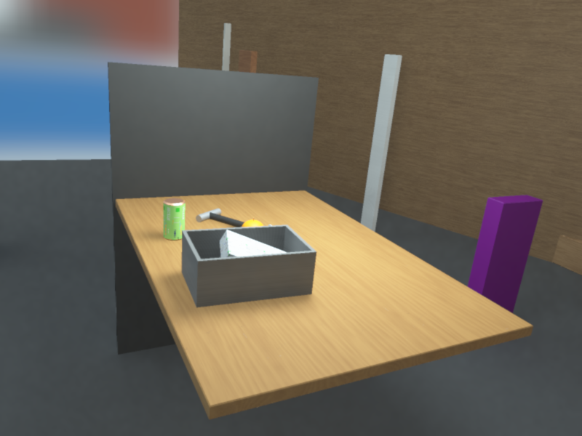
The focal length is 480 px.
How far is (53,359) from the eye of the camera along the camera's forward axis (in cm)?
198.6

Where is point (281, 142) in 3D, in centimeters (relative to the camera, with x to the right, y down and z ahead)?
(-4.0, -32.7, 207.1)

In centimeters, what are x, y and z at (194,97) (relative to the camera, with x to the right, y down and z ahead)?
(-37.3, -46.8, 184.2)

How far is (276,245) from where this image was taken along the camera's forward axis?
4.494 ft

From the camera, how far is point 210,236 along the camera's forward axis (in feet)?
4.208

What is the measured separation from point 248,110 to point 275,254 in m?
0.970

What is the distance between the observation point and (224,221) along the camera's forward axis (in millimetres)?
1669

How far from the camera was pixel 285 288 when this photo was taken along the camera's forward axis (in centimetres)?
119.9

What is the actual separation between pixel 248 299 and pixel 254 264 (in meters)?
0.093

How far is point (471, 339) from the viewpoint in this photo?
3.589ft

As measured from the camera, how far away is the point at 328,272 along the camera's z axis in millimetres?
1370

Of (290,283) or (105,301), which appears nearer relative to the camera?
(290,283)

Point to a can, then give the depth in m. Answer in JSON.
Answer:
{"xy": [173, 219], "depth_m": 1.468}

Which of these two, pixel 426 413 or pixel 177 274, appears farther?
pixel 426 413

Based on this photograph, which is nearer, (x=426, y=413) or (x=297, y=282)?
(x=297, y=282)

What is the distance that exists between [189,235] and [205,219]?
427mm

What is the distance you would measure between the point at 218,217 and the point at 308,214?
1.221 feet

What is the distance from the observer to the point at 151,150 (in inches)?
72.28
